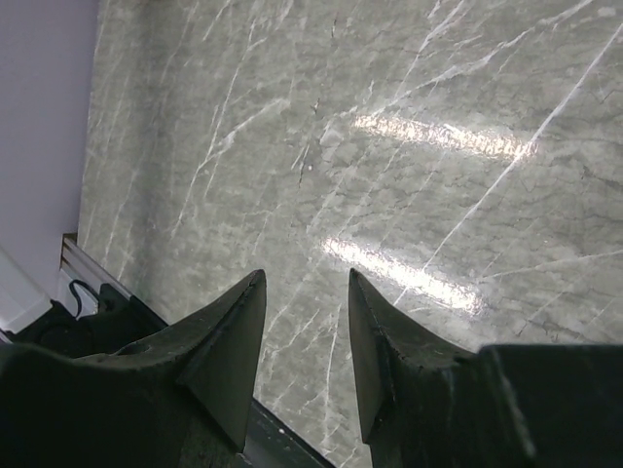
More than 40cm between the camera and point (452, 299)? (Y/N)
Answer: N
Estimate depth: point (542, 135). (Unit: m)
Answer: 0.239m
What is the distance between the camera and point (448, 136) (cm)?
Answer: 27.5cm
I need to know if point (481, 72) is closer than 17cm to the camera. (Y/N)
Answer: N
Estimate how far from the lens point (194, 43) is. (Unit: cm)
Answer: 46.0cm
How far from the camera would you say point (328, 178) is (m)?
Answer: 0.342m
